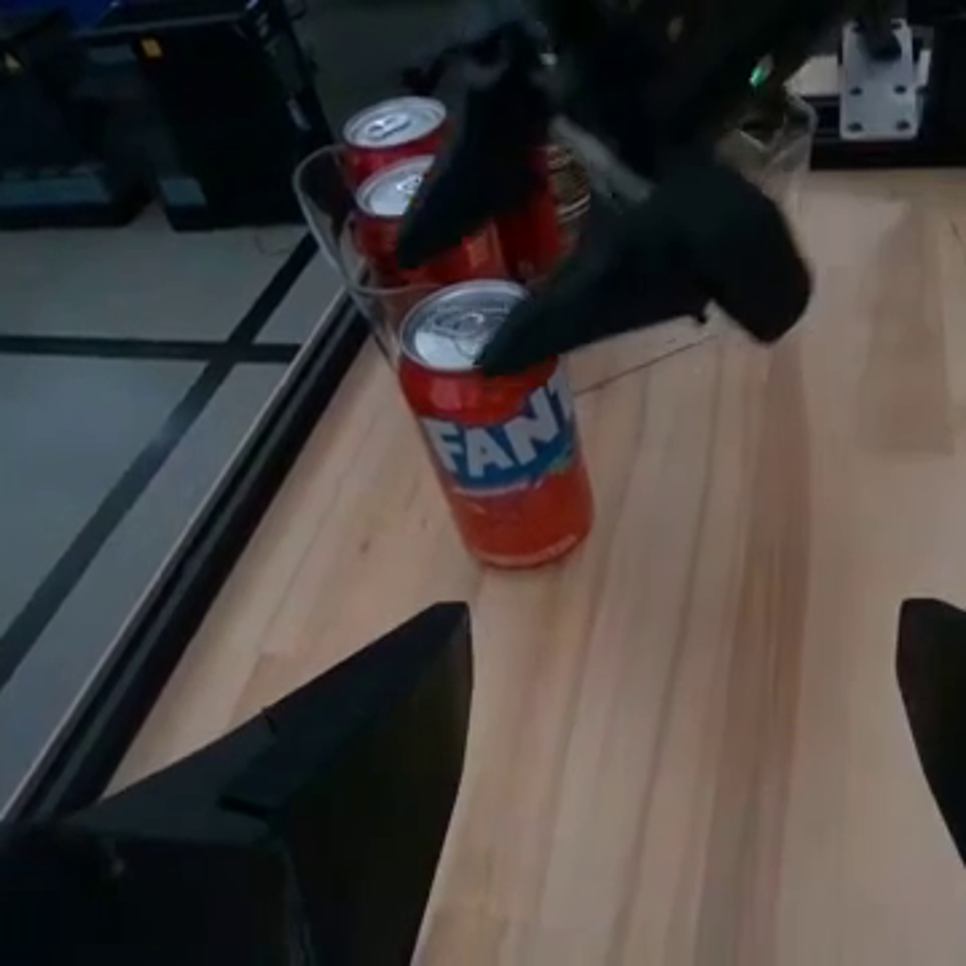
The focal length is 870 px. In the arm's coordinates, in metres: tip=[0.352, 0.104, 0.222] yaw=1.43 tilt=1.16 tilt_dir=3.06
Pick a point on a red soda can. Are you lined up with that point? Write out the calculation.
Red soda can: pixel (395, 132)
Spot straight below the gripper: below the picture
Offset right in the picture ≈ -0.122 m
Offset up in the picture ≈ 0.380 m
Picture right, in the arm's axes = (cos(yaw), sin(yaw)) = (cos(1.43), sin(1.43)) = (0.140, 0.990)
Picture up, in the arm's axes = (-sin(yaw), cos(yaw)) = (-0.990, 0.140)
Move = offset right × picture right + offset up × picture up = -0.122 × (0.140, 0.990) + 0.380 × (-0.990, 0.140) = (-0.393, -0.068) m
New position = tip + move = (0.352, 0.104) + (-0.393, -0.068) = (-0.041, 0.036) m
Length of the move = √((-0.393)² + (-0.068)²) = 0.399 m
Lined up (within 0.02 m)? 0.399 ≥ 0.02, so no
